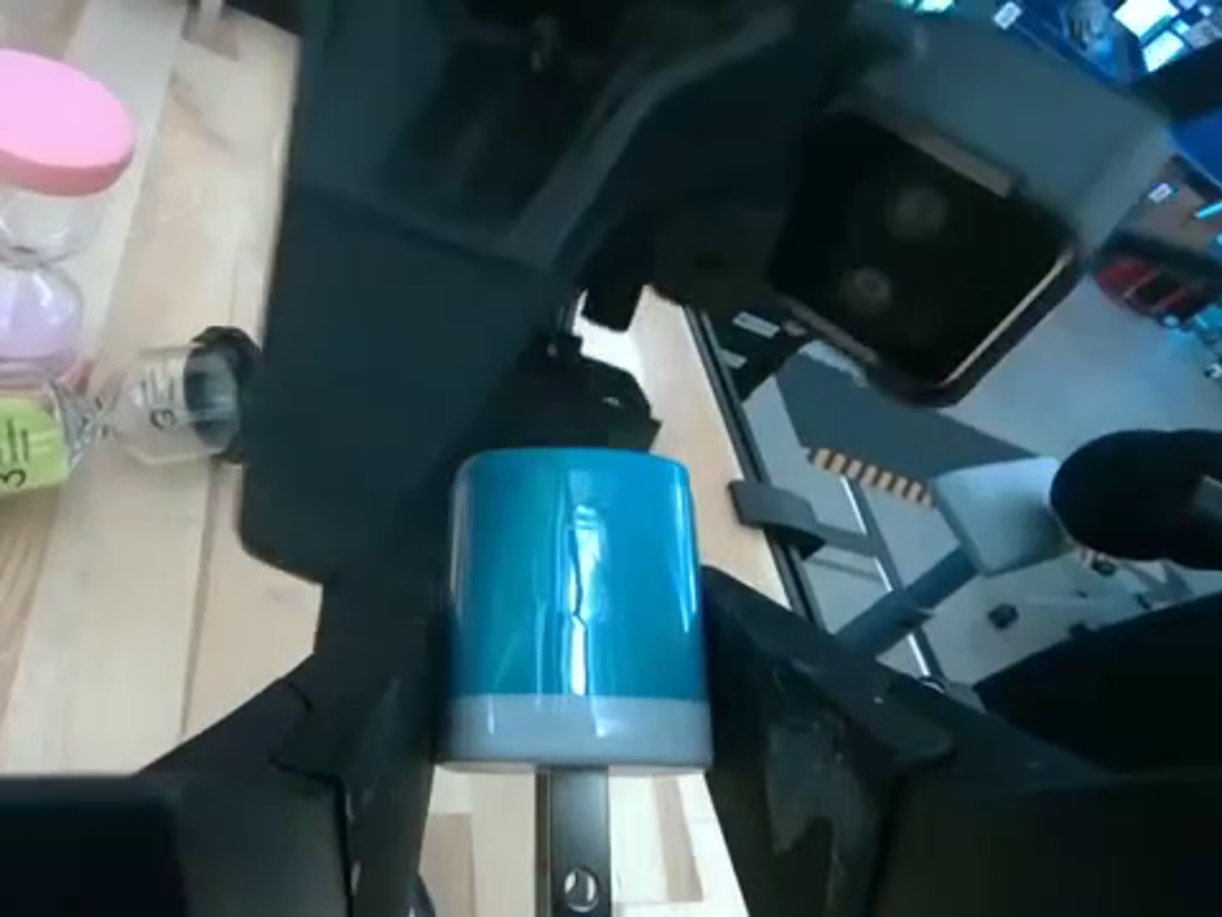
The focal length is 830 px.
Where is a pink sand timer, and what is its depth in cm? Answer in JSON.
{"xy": [36, 123], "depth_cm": 20.0}
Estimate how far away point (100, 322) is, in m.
0.298
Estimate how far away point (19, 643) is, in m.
0.223
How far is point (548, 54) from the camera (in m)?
0.091
